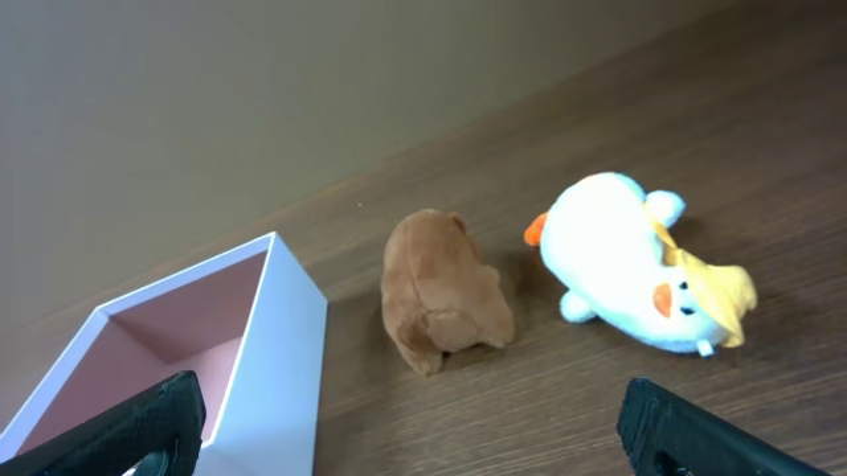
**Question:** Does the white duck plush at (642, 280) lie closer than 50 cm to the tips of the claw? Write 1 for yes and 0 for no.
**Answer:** 1

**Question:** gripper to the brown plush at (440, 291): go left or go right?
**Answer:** Right.

